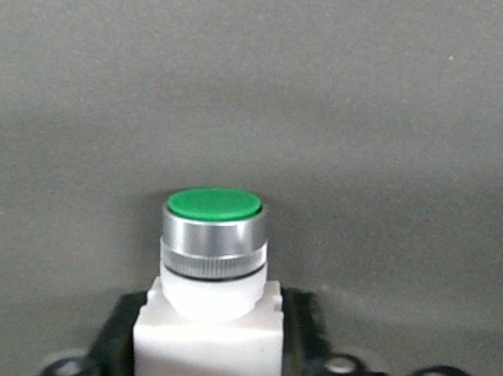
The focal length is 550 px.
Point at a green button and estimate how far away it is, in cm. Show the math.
Position in the image: (208, 205)
Endpoints: (167, 204), (262, 204)
Span in pixels = 262 - 167 = 95 px
Physical span ≈ 2.4 cm
Distance from the camera = focal length * physical span / span in pixels = 550 * 2.4 / 95 = 13.9 cm
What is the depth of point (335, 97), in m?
0.15
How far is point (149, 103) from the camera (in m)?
0.15
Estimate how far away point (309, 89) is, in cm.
14.9
